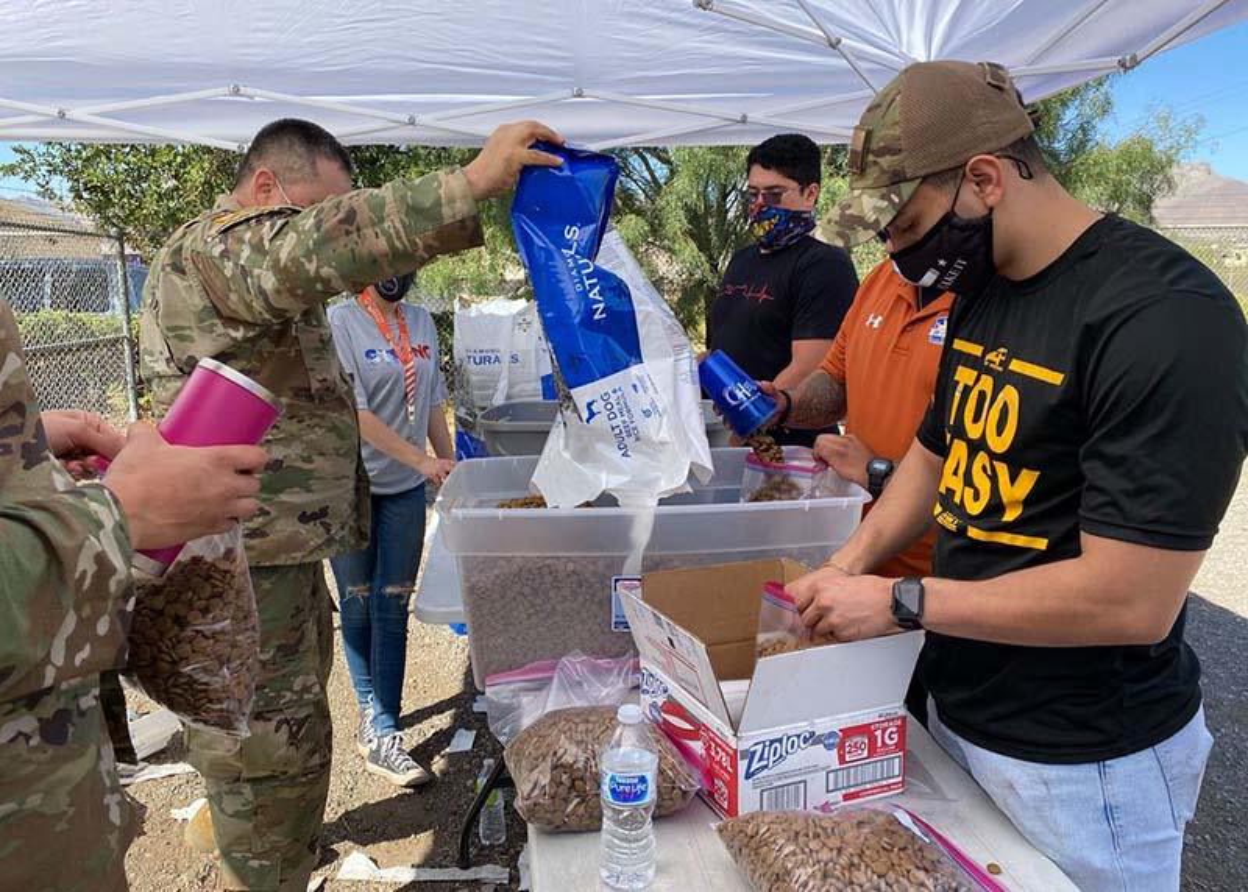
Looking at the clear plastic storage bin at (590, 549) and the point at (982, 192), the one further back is the clear plastic storage bin at (590, 549).
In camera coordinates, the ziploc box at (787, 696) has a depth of 1126 millimeters.
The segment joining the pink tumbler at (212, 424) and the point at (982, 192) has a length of 844 millimeters.
